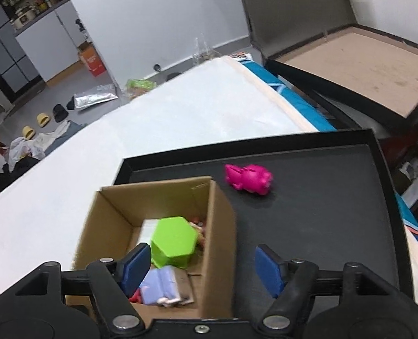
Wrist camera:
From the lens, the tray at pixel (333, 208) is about 30.2 centimeters away.
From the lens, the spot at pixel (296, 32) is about 64.9 centimeters away.
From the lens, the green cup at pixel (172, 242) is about 26.6 centimeters away.
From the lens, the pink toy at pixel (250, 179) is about 32.6 centimeters away.
